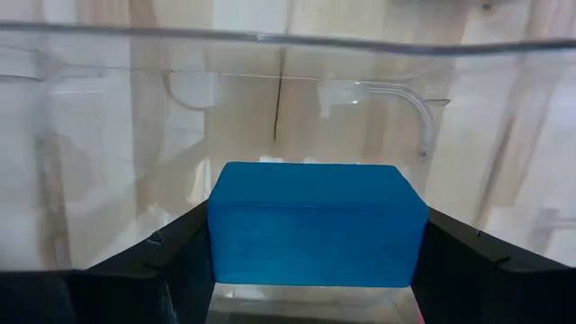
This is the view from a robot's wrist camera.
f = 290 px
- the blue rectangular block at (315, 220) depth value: 0.082 m
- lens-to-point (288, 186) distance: 0.089 m
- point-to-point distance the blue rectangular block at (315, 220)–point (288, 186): 0.014 m
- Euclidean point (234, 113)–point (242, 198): 0.093 m
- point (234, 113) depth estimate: 0.166 m
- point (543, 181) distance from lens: 0.174 m
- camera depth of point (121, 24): 0.155 m
